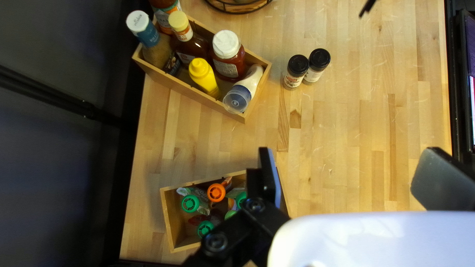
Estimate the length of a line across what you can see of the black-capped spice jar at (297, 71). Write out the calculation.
True span ≈ 4.0 cm
Endpoints: (287, 68), (304, 74)
Span in pixels = √((304 − 287)² + (74 − 68)²) = 18 px
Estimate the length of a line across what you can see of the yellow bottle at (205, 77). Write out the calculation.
True span ≈ 4.0 cm
Endpoints: (198, 84), (213, 72)
Span in pixels = √((213 − 198)² + (84 − 72)²) = 19 px
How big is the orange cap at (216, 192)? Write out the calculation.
True span ≈ 3.2 cm
Endpoints: (216, 183), (216, 202)
Span in pixels = 202 − 183 = 19 px
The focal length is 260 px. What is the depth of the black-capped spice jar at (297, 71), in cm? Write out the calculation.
Depth = focal length × true span ÷ span in pixels = 260 × 4.0 ÷ 18 = 57.8 cm
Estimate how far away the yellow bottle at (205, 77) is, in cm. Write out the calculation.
Depth = focal length × true span ÷ span in pixels = 260 × 4.0 ÷ 19 = 54.7 cm
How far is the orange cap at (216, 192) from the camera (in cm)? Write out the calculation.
Depth = focal length × true span ÷ span in pixels = 260 × 3.2 ÷ 19 = 43.8 cm
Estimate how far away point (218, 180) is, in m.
0.57
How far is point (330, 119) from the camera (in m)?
0.64
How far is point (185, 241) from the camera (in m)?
0.54
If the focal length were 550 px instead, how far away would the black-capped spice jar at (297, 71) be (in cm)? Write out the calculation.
Depth = focal length × true span ÷ span in pixels = 550 × 4.0 ÷ 18 = 122.2 cm
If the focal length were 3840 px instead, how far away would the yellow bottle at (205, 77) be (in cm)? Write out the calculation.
Depth = focal length × true span ÷ span in pixels = 3840 × 4.0 ÷ 19 = 808.4 cm
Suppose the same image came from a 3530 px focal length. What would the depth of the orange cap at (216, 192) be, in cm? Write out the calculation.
Depth = focal length × true span ÷ span in pixels = 3530 × 3.2 ÷ 19 = 594.5 cm
